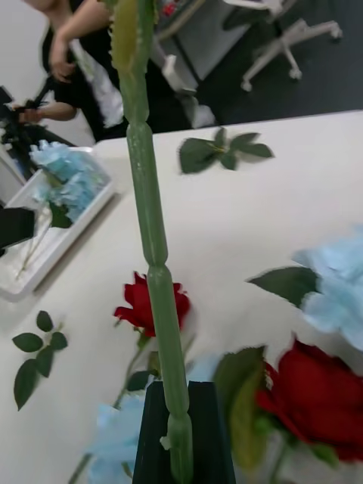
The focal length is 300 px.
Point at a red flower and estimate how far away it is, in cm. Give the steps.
Location: (311, 394)
Endpoints: (301, 439), (342, 361)
Apparent size = sqrt((342 - 301)**2 + (439 - 361)**2) = 88 px
Actual size ~ 6.5 cm
Distance from the camera = focal length * actual size / apparent size = 300 * 6.5 / 88 = 22.2 cm
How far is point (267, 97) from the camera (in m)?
2.079
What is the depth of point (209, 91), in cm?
270.3
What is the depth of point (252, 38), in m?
2.901
